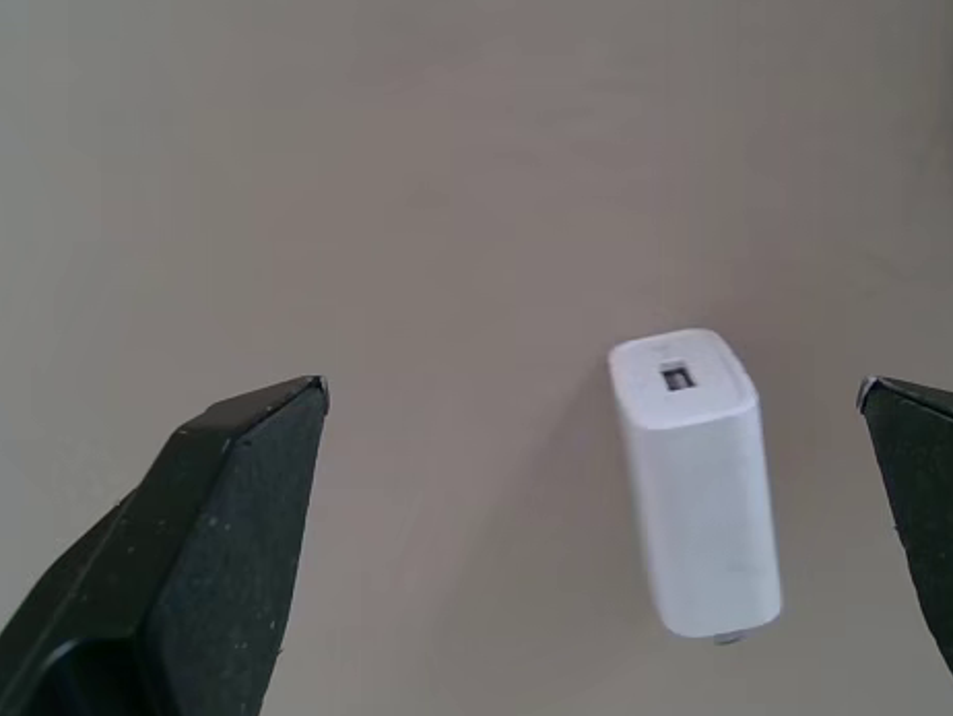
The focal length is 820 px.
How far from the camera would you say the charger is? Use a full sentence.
The charger is at a depth of 0.141 m.

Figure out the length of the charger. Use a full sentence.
The overall length of the charger works out to 0.058 m.

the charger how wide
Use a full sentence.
The true width of the charger is 0.024 m.

